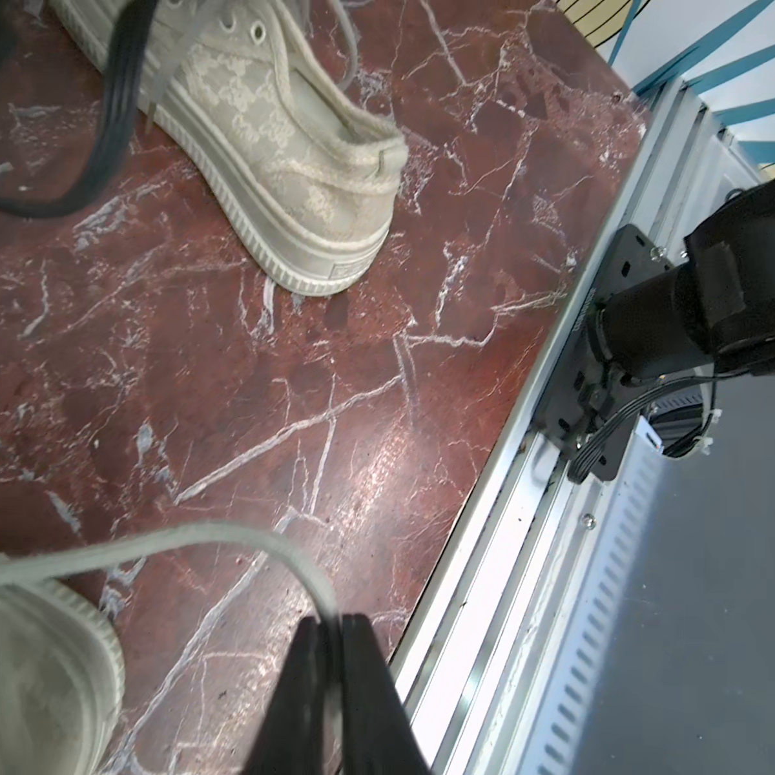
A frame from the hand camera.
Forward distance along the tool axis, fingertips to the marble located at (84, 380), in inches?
About 5.0 in
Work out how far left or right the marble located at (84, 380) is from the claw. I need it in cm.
Left 12.0 cm
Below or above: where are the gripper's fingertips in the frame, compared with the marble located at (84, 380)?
Below
